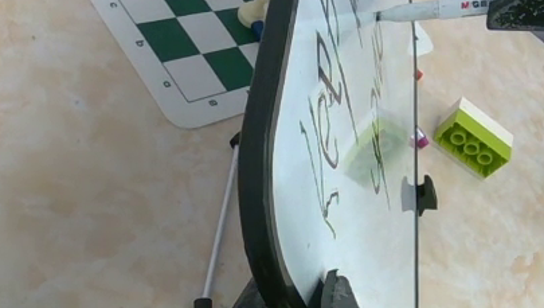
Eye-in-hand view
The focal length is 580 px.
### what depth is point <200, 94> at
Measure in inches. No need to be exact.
Looks like 17 inches.

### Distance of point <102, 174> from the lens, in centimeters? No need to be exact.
Roughly 36 centimeters from the viewpoint.

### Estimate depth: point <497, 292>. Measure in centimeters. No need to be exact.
That's 46 centimeters.

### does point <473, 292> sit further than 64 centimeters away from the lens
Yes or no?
no

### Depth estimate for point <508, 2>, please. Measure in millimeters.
That's 264 millimeters.

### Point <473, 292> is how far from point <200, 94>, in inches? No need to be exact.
My estimate is 10 inches.

